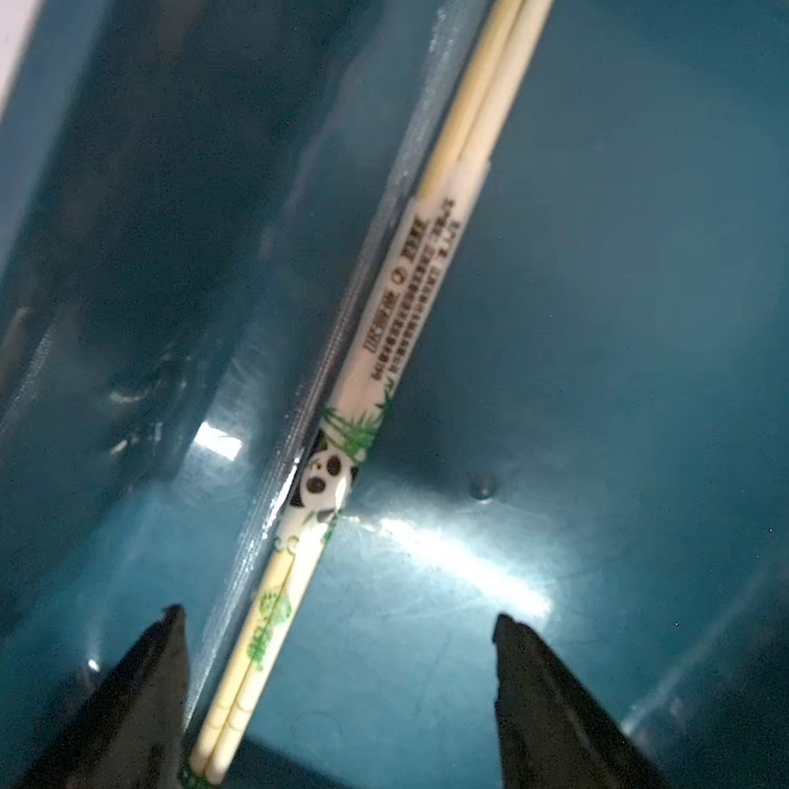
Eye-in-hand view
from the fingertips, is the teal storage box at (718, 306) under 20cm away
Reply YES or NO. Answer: YES
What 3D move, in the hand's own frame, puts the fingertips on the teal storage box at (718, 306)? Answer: right by 7.8cm, up by 4.9cm and forward by 3.7cm
